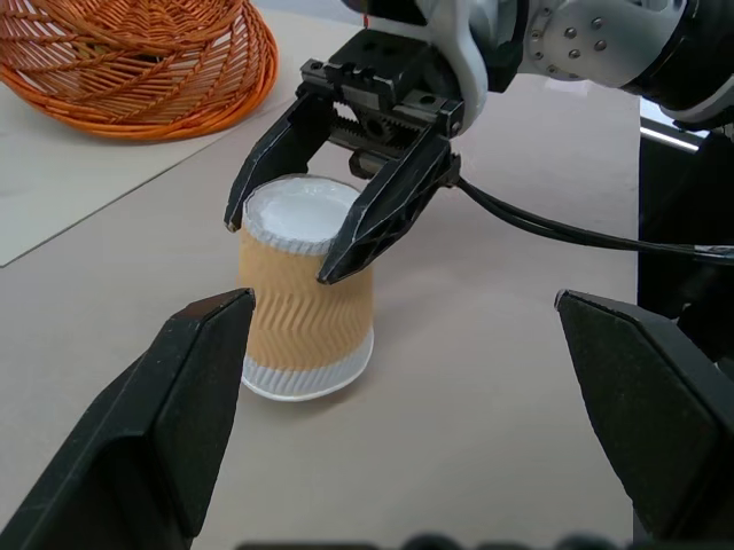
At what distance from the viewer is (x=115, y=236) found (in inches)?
12.48

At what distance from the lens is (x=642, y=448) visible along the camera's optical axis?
0.07 meters

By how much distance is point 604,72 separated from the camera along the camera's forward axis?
0.24 meters

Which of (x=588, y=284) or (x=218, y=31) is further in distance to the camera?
(x=218, y=31)

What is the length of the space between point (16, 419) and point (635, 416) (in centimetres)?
25.9

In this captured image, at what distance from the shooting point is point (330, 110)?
0.21m

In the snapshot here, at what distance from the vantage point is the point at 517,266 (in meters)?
0.32

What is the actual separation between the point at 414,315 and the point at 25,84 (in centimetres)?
39.5

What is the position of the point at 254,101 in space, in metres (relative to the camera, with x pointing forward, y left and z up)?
(0.462, 0.119, 0.179)

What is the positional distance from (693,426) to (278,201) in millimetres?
159

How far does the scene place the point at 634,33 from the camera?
0.732ft

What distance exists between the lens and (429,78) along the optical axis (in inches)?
7.22

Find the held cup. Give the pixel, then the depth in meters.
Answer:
(304, 298), 0.188 meters

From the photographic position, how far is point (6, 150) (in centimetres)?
39.1

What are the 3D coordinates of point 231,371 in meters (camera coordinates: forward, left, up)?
(0.087, 0.027, -0.019)

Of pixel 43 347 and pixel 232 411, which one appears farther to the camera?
pixel 43 347

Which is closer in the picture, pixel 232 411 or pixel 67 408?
pixel 232 411

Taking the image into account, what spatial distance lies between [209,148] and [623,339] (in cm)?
40.8
